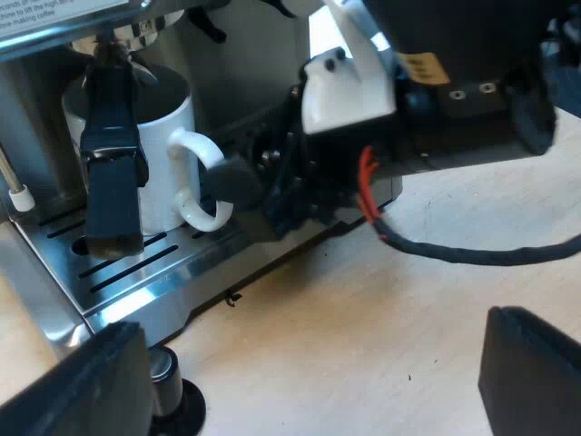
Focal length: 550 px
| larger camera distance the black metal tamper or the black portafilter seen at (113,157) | The black metal tamper |
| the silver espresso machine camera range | 461 mm |
